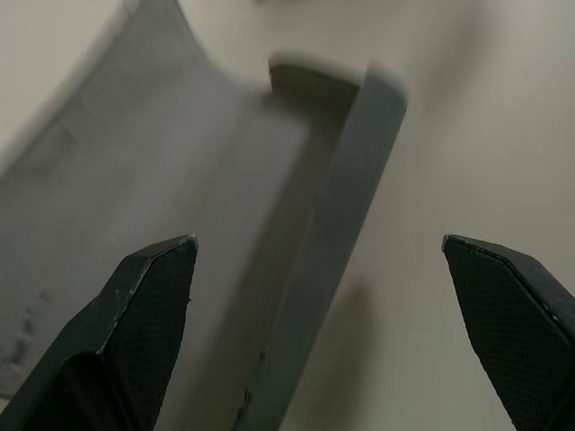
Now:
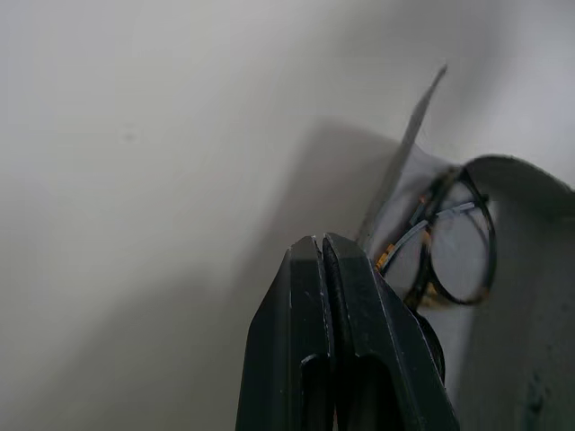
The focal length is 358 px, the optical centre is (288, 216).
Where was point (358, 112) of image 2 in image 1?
[349, 53]
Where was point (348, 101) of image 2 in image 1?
[338, 46]
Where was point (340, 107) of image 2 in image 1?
[331, 52]
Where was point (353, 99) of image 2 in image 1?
[343, 42]
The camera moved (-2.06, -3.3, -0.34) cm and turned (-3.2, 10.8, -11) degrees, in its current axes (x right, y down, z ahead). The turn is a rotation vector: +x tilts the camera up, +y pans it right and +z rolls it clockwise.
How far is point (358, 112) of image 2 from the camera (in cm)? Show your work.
Same point in image 1: (349, 53)
Lens distortion: small
Corrected for the turn = (349, 53) rotated by (3.2, -10.8, 11) degrees = (314, 41)
Disparity in y = 41 - 112 = -71 px
Pixels from centre = 41 - 216 = -175 px
Depth = (focal length * move down - pixels from centre * move ahead) / disparity = (358 * (-3.3) - (-175) * (-0.34)) / (-71) = (-1181.4 - 59.5) / (-71) = -1240.9 / (-71) = 17.5 cm
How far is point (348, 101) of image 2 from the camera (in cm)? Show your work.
Same point in image 1: (338, 46)
Lens distortion: small
Corrected for the turn = (338, 46) rotated by (3.2, -10.8, 11) degrees = (305, 31)
Disparity in y = 31 - 101 = -70 px
Pixels from centre = 31 - 216 = -185 px
Depth = (focal length * move down - pixels from centre * move ahead) / disparity = (358 * (-3.3) - (-185) * (-0.34)) / (-70) = (-1181.4 - 62.9) / (-70) = -1244.3 / (-70) = 17.8 cm
